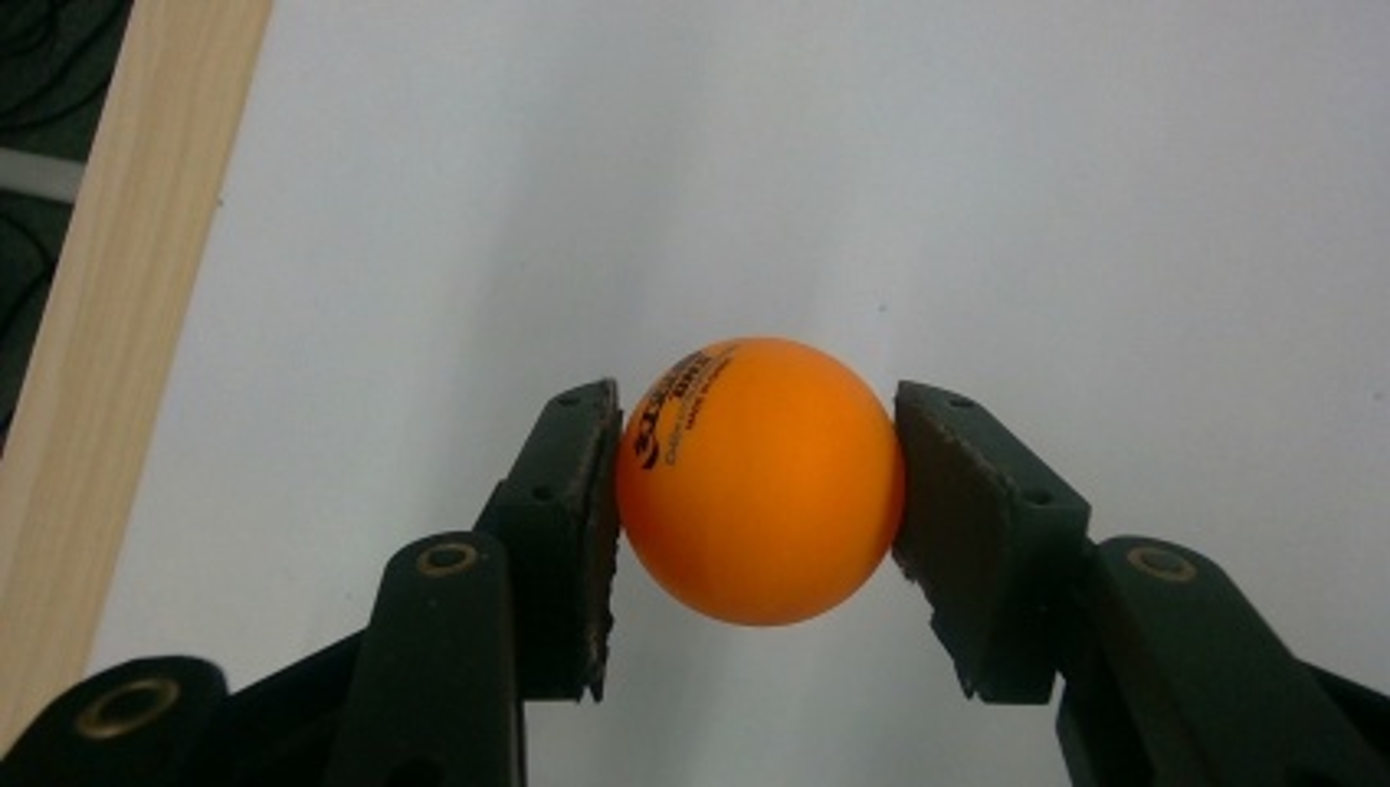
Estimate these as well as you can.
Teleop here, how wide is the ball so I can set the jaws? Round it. 3 cm
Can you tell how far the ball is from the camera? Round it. 8 cm
